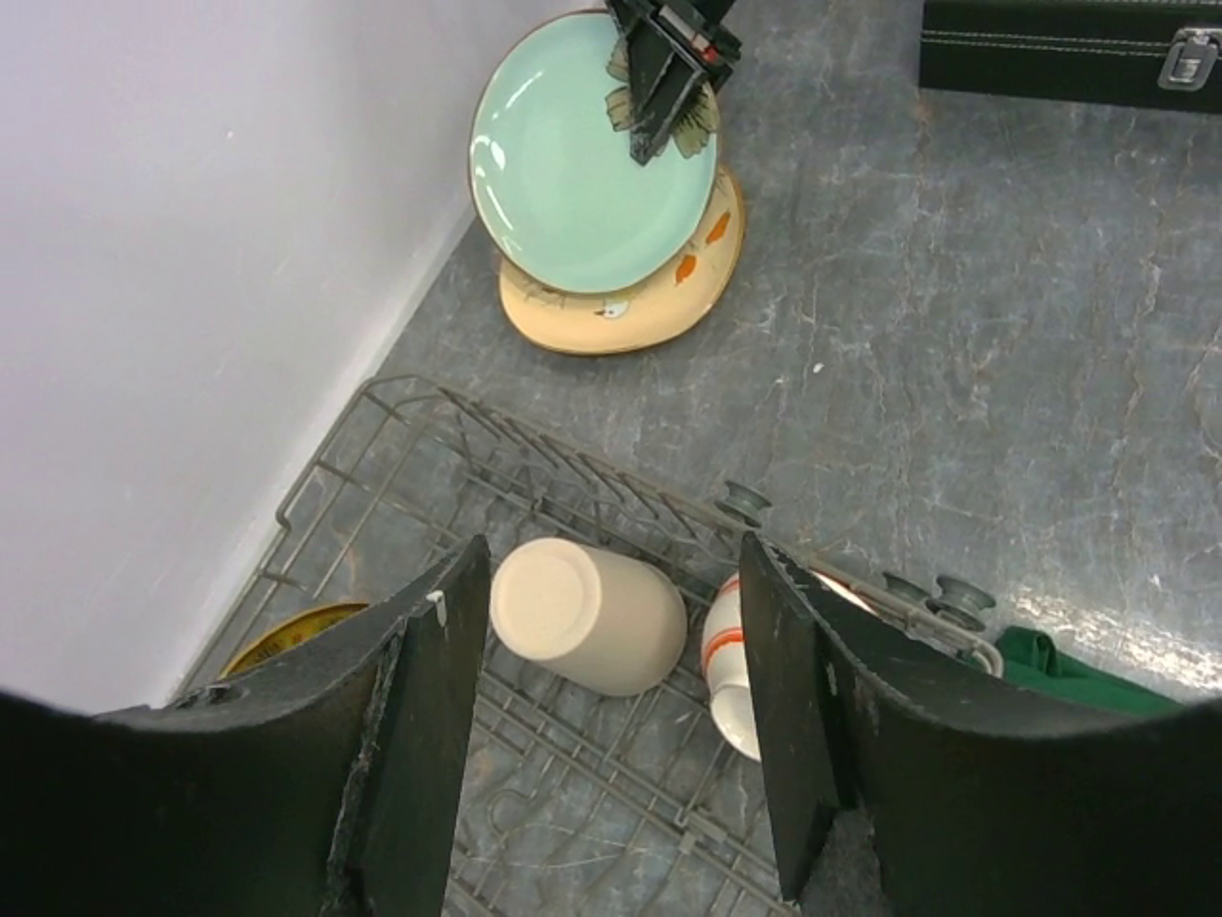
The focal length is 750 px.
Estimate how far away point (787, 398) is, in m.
0.52
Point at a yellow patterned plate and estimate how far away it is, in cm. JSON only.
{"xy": [638, 316], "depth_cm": 56.7}
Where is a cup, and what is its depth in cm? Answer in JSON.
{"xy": [722, 654], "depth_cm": 38.6}
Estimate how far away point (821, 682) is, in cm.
8.7
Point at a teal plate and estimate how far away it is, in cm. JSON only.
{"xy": [583, 218], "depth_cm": 57.1}
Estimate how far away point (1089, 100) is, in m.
0.53
